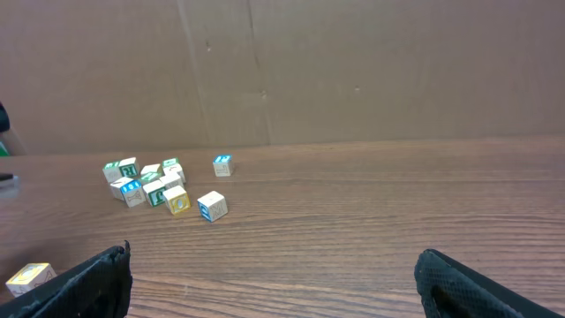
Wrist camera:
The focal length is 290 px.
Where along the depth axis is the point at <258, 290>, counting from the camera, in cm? 30.4 cm.
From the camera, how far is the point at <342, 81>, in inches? I'd say 22.4 in.
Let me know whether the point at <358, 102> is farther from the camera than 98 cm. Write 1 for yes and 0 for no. 0
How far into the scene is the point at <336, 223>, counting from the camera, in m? The depth is 0.385 m.
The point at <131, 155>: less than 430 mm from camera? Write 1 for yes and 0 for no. 0
